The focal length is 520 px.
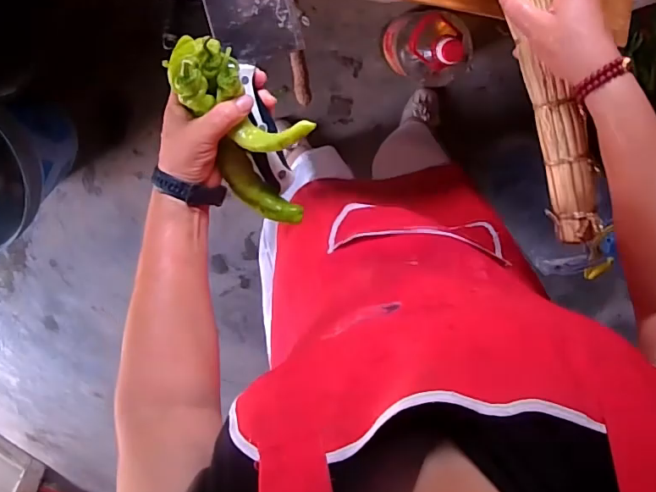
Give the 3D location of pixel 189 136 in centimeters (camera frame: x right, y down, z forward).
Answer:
(-11.8, -9.0, 42.1)

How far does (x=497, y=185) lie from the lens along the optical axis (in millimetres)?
1127

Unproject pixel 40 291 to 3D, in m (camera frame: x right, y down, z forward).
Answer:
(-0.847, 0.158, 1.357)

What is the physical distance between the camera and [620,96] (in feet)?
1.087

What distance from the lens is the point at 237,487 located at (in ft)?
0.773

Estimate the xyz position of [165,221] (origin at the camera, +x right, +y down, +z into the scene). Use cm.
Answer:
(-14.0, -1.8, 43.1)

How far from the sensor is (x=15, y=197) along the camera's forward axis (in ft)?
3.665

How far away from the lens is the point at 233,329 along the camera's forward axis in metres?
1.497

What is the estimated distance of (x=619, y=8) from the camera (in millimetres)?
464

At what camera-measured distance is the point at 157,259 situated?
426 mm

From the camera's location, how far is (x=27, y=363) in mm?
1473

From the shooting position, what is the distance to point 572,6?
341 mm
